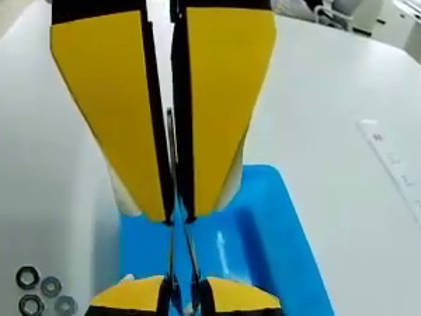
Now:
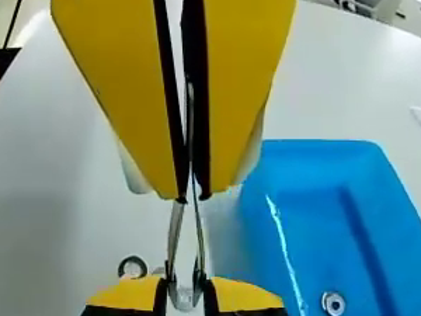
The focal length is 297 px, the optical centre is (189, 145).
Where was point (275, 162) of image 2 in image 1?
hidden
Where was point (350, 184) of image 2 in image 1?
[254, 207]
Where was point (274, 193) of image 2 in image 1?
hidden
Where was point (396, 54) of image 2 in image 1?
[354, 64]
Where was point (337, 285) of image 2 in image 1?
hidden
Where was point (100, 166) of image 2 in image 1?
[19, 186]
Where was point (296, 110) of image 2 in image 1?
hidden
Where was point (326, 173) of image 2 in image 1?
hidden
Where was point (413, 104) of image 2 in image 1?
[361, 117]
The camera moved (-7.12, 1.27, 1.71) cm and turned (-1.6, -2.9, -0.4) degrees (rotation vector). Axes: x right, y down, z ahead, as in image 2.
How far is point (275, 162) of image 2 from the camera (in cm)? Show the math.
Match in image 1: hidden, so can't triangulate
Depth by eye ≈ 20.1 cm
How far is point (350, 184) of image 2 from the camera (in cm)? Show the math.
Match in image 1: (254, 207)
Lens distortion: too large to triangulate
Depth by eye ≈ 23.0 cm
